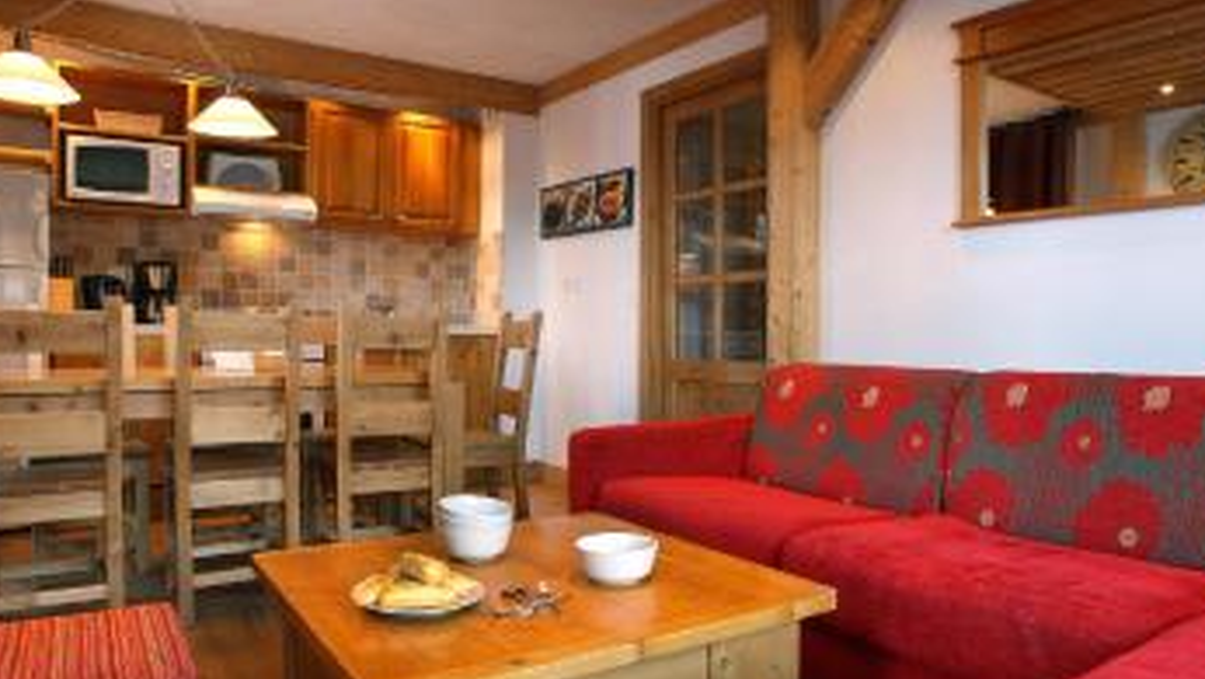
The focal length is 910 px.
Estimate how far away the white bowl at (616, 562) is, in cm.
164.4
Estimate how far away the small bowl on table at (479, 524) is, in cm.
177.0
